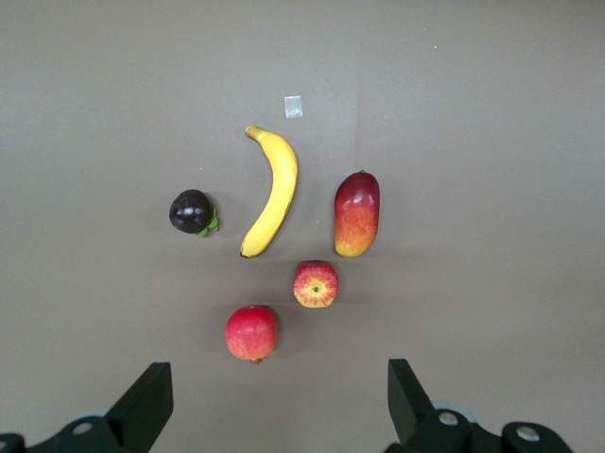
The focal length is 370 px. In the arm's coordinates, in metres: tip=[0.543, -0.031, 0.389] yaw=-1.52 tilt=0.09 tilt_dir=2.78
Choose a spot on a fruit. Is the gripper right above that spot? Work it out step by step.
Fruit: at (251, 333)
Going straight down, the gripper lands at: (307, 228)
Offset right in the picture ≈ -0.079 m
Offset up in the picture ≈ -0.139 m
Picture right, in the arm's axes = (cos(yaw), sin(yaw)) = (cos(-1.52), sin(-1.52)) = (0.051, -0.999)
Picture up, in the arm's axes = (-sin(yaw), cos(yaw)) = (0.999, 0.051)
Move = offset right · picture right + offset up · picture up = -0.079 · (0.051, -0.999) + (-0.139) · (0.999, 0.051) = (-0.143, 0.072) m
Target = tip + move = (0.543, -0.031) + (-0.143, 0.072) = (0.400, 0.041) m
Distance to move = √((-0.143)² + 0.072²) = 0.160 m
Lined up (within 0.02 m)? 0.160 ≥ 0.02, so no
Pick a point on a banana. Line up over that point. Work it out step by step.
Banana: at (272, 192)
Going straight down, the gripper lands at: (307, 228)
Offset right in the picture ≈ -0.047 m
Offset up in the picture ≈ 0.057 m
Picture right, in the arm's axes = (cos(yaw), sin(yaw)) = (cos(-1.52), sin(-1.52)) = (0.051, -0.999)
Picture up, in the arm's axes = (-sin(yaw), cos(yaw)) = (0.999, 0.051)
Move = offset right · picture right + offset up · picture up = -0.047 · (0.051, -0.999) + 0.057 · (0.999, 0.051) = (0.055, 0.050) m
Target = tip + move = (0.543, -0.031) + (0.055, 0.050) = (0.598, 0.019) m
Distance to move = √(0.055² + 0.050²) = 0.074 m
Lined up before moving (within 0.02 m)? 0.074 ≥ 0.02, so no
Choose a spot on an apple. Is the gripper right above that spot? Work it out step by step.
Apple: at (316, 283)
Going straight down, the gripper lands at: (307, 228)
Offset right in the picture ≈ 0.013 m
Offset up in the picture ≈ -0.067 m
Picture right, in the arm's axes = (cos(yaw), sin(yaw)) = (cos(-1.52), sin(-1.52)) = (0.051, -0.999)
Picture up, in the arm's axes = (-sin(yaw), cos(yaw)) = (0.999, 0.051)
Move = offset right · picture right + offset up · picture up = 0.013 · (0.051, -0.999) + (-0.067) · (0.999, 0.051) = (-0.066, -0.016) m
Target = tip + move = (0.543, -0.031) + (-0.066, -0.016) = (0.477, -0.047) m
Distance to move = √((-0.066)² + (-0.016)²) = 0.068 m
Lined up (within 0.02 m)? 0.068 ≥ 0.02, so no
